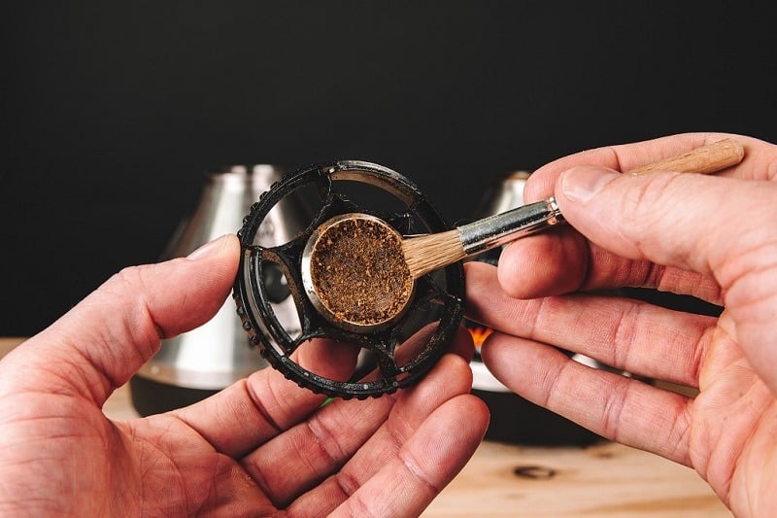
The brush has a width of 1 centimeter.
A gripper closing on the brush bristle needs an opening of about 1 centimeter.
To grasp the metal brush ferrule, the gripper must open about 1 centimeter.
